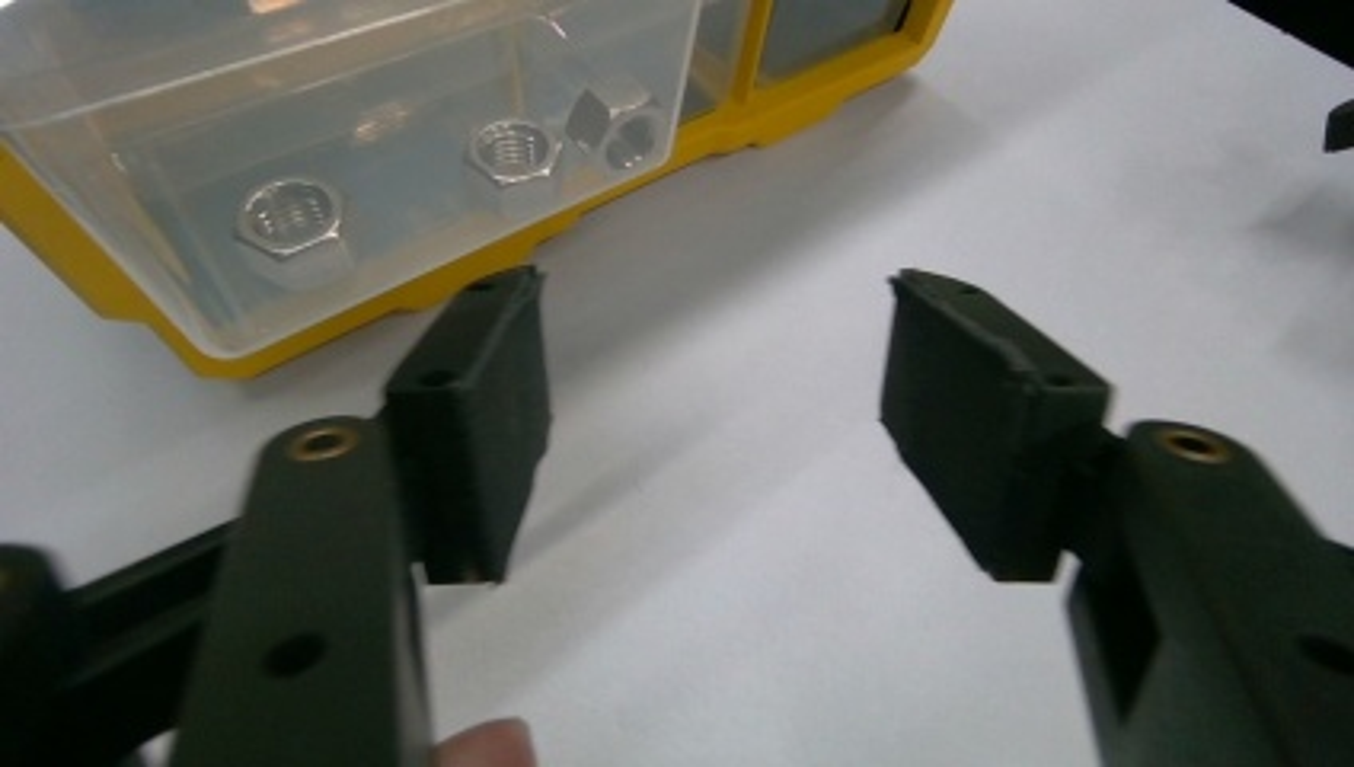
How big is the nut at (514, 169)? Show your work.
Real span ≈ 2.1 cm
Opposite edges: (514, 119), (514, 215)
Span in pixels = 215 − 119 = 96 px
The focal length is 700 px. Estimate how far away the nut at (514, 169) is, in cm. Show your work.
Depth = focal length × real span ÷ span in pixels = 700 × 2.1 ÷ 96 = 15.3 cm
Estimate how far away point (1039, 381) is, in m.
0.078
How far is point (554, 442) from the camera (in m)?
0.260
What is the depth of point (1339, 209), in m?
0.387
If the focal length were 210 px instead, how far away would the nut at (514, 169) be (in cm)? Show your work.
Depth = focal length × real span ÷ span in pixels = 210 × 2.1 ÷ 96 = 4.6 cm
